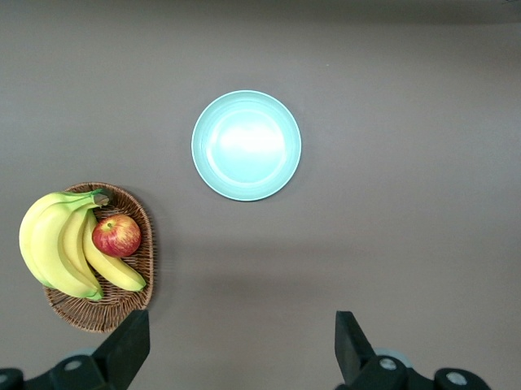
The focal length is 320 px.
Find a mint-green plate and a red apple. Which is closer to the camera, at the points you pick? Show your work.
Mint-green plate: pixel (247, 145), depth ≈ 58.2 cm
Red apple: pixel (116, 235), depth ≈ 52.6 cm
Comparison: 52.6 < 58.2
Closer to the camera: red apple
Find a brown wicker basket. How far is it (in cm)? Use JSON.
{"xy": [100, 316], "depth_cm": 59.4}
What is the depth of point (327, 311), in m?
0.610
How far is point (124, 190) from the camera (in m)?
0.563
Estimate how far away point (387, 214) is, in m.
0.599
